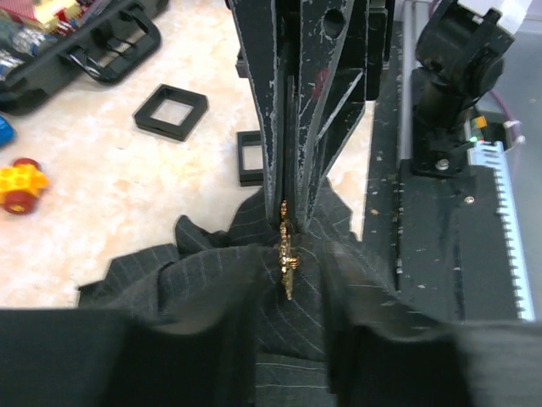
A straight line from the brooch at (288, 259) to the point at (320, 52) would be 7.8 centimetres long.
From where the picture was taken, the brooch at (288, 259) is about 14.6 centimetres away.
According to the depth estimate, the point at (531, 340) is 3.1 centimetres from the camera.
